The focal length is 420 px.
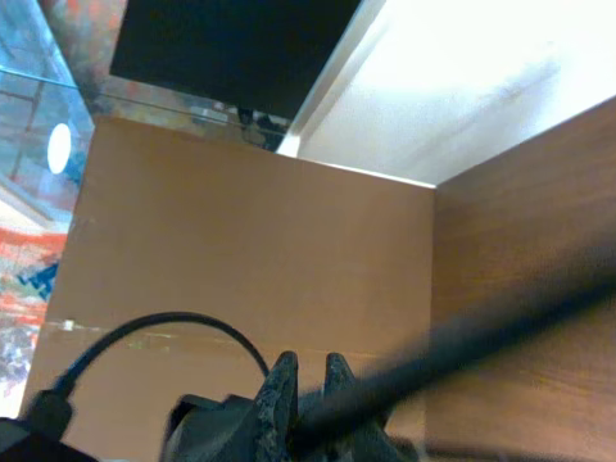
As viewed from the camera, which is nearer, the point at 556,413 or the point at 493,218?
the point at 556,413

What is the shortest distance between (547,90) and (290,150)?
1.664ft

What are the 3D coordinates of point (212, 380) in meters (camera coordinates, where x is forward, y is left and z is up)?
(0.784, 0.179, -0.282)

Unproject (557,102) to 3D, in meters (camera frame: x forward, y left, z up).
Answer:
(0.628, -0.382, 0.197)

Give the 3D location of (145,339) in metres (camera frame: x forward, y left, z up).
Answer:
(0.765, 0.297, -0.199)

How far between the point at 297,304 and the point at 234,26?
536 mm

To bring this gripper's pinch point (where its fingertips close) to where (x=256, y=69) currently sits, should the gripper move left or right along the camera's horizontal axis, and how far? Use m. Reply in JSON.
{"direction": "left", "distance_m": 0.088}

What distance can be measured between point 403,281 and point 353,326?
16.5 cm

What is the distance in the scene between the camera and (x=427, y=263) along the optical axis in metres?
0.997

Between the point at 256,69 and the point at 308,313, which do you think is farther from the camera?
the point at 308,313

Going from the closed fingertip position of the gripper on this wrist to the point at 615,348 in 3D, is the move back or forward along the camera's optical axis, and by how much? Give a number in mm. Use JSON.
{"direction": "forward", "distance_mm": 436}

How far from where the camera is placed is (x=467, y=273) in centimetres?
83.5

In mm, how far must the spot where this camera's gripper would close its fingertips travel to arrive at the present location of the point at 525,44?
585

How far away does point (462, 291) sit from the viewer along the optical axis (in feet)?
2.754

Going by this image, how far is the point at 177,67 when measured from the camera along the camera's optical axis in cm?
73.2

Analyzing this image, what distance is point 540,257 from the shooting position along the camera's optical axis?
0.668m

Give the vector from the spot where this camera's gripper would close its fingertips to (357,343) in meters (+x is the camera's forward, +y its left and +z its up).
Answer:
(0.810, -0.107, -0.209)

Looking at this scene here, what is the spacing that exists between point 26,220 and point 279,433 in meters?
2.034

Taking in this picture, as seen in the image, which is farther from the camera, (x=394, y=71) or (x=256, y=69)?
(x=256, y=69)

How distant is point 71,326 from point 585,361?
817 millimetres

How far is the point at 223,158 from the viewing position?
2.914ft

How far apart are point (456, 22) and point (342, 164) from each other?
19.31 inches

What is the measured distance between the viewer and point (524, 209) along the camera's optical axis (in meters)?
0.720

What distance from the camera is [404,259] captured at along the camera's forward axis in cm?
98.3

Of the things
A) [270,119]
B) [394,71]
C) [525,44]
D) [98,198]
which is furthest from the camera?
[270,119]

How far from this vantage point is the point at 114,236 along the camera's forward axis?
0.788m

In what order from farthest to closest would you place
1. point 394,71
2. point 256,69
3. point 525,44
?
point 256,69 > point 394,71 > point 525,44
